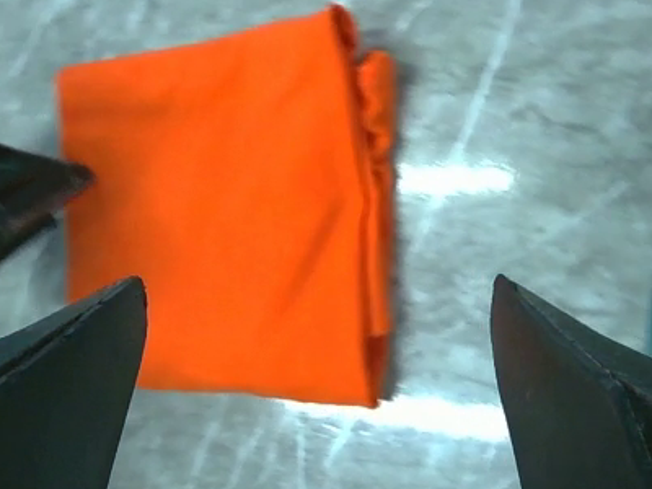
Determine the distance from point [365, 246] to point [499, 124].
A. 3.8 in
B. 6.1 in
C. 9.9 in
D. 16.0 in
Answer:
A
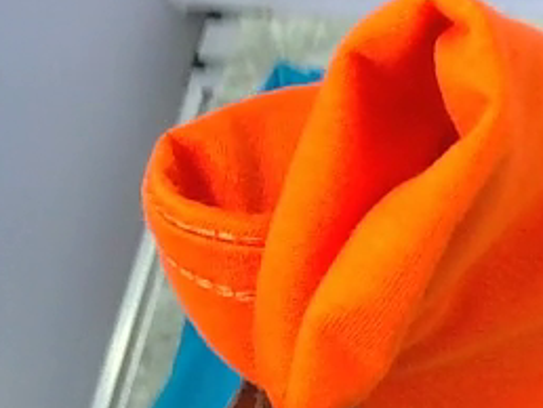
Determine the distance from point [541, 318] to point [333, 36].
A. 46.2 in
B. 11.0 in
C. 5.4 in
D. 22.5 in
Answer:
B
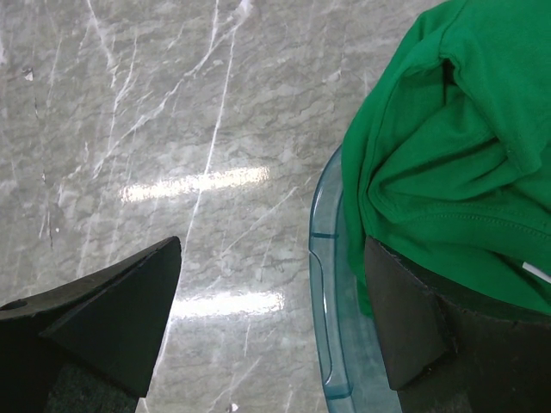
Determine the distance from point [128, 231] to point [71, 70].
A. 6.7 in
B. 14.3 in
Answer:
A
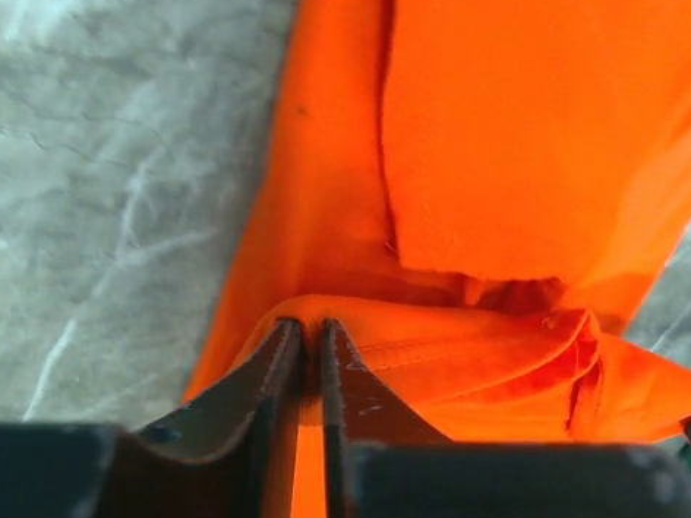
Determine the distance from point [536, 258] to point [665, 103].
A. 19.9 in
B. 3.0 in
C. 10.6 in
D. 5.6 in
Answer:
B
